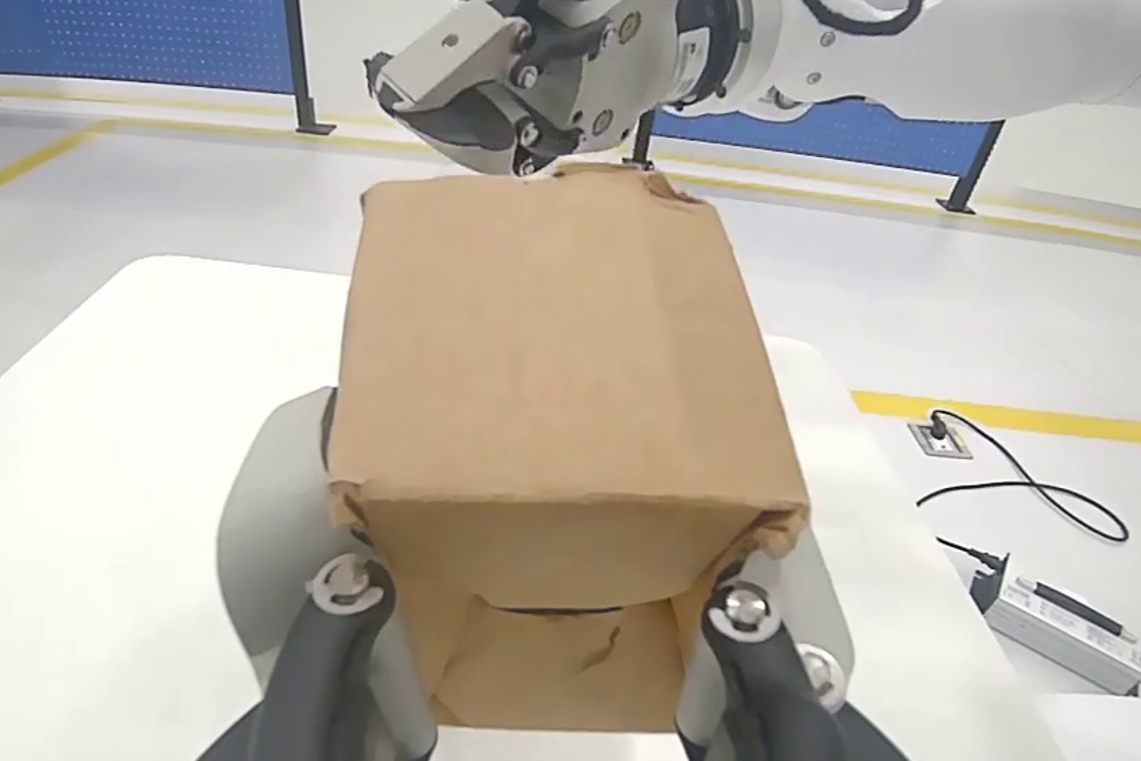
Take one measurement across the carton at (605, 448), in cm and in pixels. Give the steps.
Physical size ≈ 6.9 cm
Opposite edges: (328, 448), (793, 448)
Size in the image = 793 − 328 = 465 px
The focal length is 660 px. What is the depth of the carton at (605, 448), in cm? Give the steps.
Distance from the camera = focal length × physical size / size in the image = 660 × 6.9 / 465 = 9.8 cm
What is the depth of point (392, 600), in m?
0.091
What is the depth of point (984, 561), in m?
1.229
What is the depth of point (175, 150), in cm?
245.8
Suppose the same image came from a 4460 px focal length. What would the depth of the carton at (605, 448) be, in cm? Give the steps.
Distance from the camera = focal length × physical size / size in the image = 4460 × 6.9 / 465 = 66.2 cm
